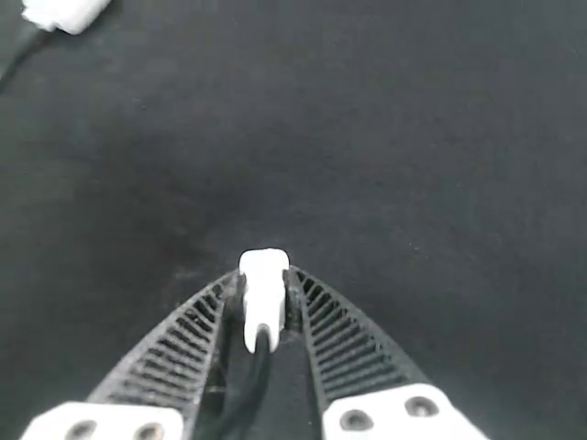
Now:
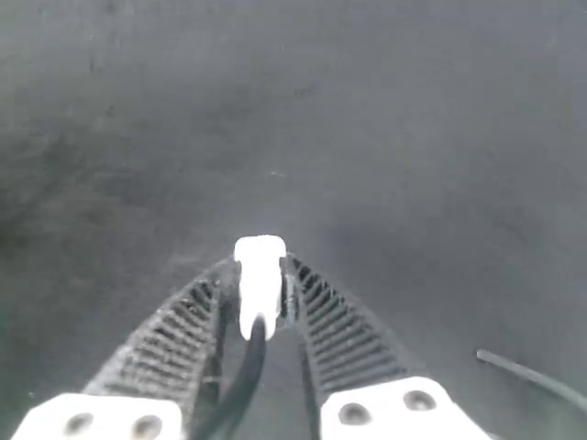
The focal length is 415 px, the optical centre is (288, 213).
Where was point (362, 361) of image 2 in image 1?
moved
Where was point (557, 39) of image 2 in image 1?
out of view
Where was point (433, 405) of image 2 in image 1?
on the gripper
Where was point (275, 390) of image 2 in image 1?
out of view
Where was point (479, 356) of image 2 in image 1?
out of view
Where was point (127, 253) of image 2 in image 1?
hidden
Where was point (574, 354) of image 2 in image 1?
out of view
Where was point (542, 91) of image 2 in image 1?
out of view
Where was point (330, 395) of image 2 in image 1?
on the gripper
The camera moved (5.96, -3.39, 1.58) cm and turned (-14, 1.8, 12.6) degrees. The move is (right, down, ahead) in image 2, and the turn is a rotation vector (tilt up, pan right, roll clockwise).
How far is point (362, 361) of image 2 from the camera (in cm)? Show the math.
In image 1: it moved, so can't triangulate
Depth by eye ≈ 8.8 cm
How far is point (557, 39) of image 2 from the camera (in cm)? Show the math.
In image 1: out of view, so can't triangulate
Depth by eye ≈ 22.3 cm
